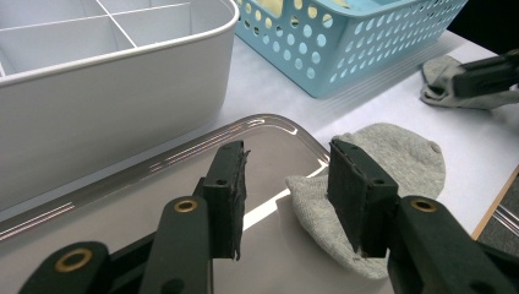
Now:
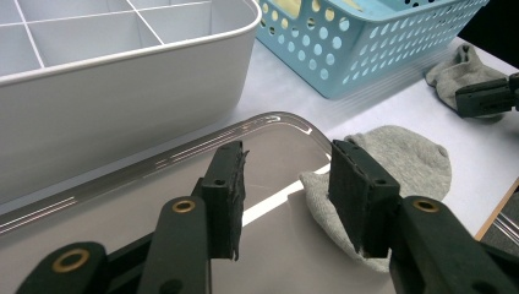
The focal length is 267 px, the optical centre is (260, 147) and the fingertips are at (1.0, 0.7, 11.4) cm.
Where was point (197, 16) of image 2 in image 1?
[176, 18]
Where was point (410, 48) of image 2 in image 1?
[399, 43]
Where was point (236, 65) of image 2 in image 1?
[216, 67]
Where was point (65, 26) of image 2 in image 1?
[33, 32]
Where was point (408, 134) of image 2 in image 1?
[399, 131]
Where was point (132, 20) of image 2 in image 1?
[106, 24]
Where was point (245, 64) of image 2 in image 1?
[225, 65]
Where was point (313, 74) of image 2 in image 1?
[300, 73]
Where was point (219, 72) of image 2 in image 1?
[198, 75]
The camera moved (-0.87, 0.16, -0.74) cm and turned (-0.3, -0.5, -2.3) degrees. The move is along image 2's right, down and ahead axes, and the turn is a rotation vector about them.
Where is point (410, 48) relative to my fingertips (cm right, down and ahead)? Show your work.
Match in image 1: (399, 43)
Lens distortion: small
Without the rotation = (399, 43) rotated by (0.3, 0.5, 2.3) degrees = (406, 47)
Parallax in x = 406 - 410 = -4 px, too small to triangulate
Depth by eye ≈ 28.3 cm
Right of the camera ≈ 16.1 cm
Down from the camera ≈ -10.6 cm
From the fingertips = (right, down, depth) - fingertips = (16.1, -10.6, 28.3) - (1.0, 0.7, 11.4) = (15.1, -11.3, 16.9) cm
Between the fingers? no
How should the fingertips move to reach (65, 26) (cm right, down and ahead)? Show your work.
Match in image 1: (33, 32)
Lens distortion: small
Without the rotation = (33, 32) rotated by (0.3, 0.5, 2.3) degrees = (41, 22)
Parallax in x = 41 - 65 = -24 px
Pixels from centre = 41 - 260 = -219 px
Depth = (focal length · move right - pixels from centre · move ahead) / parallax = (267 · (-0.87) - (-219) · (-0.74)) / (-24) = (-232.29 - 162.06) / (-24) = -394.35 / (-24) = 16.4 cm
Right of the camera = (x - centre x) · depth / focal length = (65 - 260) · 16.4 / 267 = -12.0 cm
Down from the camera = (y - centre y) · depth / focal length = (26 - 147) · 16.4 / 267 = -7.4 cm
From the fingertips = (right, down, depth) - fingertips = (-12.0, -7.4, 16.4) - (1.0, 0.7, 11.4) = (-13.0, -8.1, 5.0) cm
Between the fingers? no
